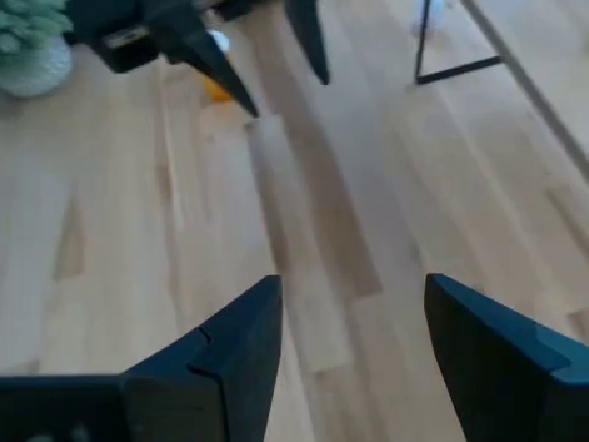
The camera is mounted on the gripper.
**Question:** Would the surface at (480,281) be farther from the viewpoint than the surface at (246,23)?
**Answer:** no

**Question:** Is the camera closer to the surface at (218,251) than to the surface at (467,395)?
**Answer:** no

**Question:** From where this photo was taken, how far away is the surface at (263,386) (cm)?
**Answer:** around 8.4 centimeters

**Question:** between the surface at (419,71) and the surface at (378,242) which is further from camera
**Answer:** the surface at (419,71)

